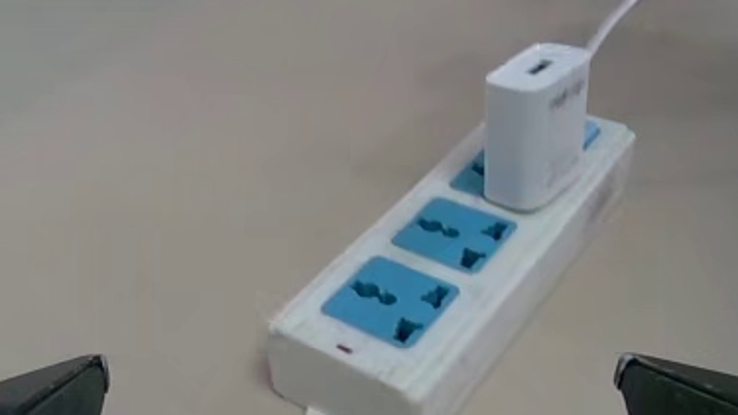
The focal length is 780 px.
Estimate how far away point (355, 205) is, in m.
0.35
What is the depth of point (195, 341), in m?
0.30
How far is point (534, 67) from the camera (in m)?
0.27
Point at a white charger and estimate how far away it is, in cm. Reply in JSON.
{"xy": [538, 91], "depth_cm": 25.5}
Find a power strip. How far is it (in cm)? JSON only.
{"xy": [394, 333], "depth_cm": 24.4}
